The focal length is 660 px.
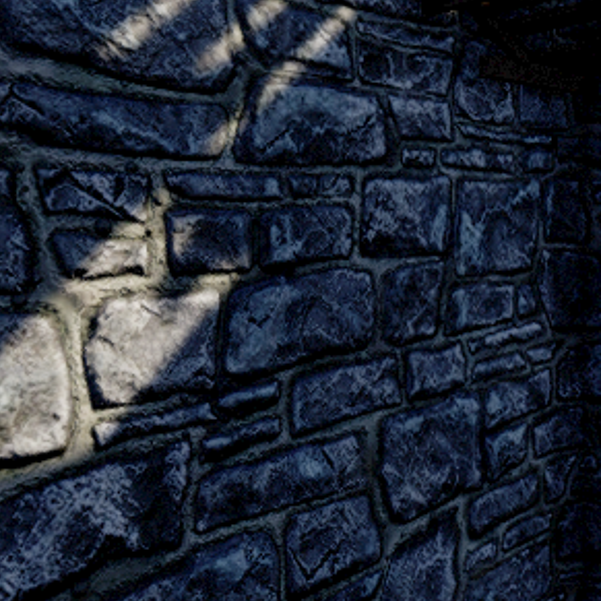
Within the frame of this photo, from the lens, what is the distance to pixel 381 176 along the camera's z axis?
181 inches

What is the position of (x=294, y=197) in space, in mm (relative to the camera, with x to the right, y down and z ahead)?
(-22, -675, 4231)

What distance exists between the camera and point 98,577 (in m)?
3.92

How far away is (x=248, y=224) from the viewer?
4.09 metres

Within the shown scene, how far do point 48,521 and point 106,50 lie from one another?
237 centimetres

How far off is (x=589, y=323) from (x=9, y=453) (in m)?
4.76

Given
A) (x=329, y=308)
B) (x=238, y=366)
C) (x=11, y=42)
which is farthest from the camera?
(x=329, y=308)

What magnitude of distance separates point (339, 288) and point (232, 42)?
68.0 inches

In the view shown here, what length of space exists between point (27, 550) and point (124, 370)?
35.6 inches

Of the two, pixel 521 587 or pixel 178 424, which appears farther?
pixel 521 587

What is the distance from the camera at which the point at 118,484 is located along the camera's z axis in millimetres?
3899

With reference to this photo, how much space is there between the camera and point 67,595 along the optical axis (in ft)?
12.6

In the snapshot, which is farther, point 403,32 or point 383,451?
point 383,451

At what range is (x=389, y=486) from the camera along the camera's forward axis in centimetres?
501

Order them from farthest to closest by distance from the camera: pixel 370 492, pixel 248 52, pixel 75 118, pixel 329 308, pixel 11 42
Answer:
1. pixel 370 492
2. pixel 329 308
3. pixel 248 52
4. pixel 75 118
5. pixel 11 42

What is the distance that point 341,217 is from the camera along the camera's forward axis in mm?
4457

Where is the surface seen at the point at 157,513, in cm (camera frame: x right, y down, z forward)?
(-73, 112, 405)

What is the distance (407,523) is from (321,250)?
221cm

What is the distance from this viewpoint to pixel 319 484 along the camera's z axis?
15.2 feet

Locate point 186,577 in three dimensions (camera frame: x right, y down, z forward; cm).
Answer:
(-58, 151, 420)

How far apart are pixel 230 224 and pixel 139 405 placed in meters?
1.10

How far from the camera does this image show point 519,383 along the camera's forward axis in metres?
5.75

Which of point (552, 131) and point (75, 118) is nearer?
point (75, 118)
